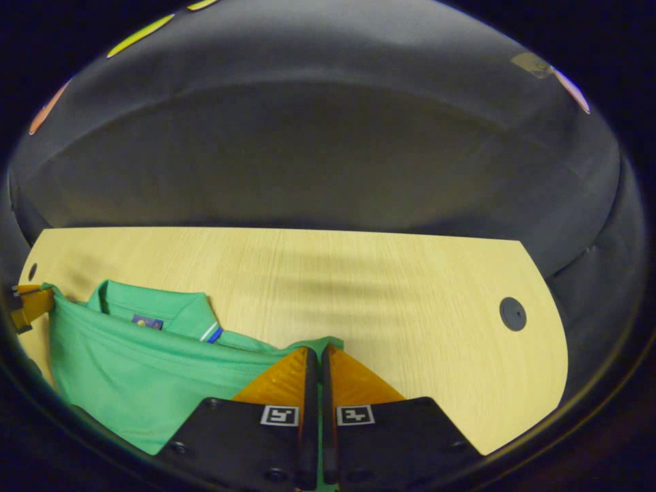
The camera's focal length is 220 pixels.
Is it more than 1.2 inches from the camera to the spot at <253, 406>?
Yes.

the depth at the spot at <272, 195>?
Around 22.8 centimetres.

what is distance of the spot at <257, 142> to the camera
Close to 17.6 centimetres.

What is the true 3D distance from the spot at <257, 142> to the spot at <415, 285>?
22.6 centimetres

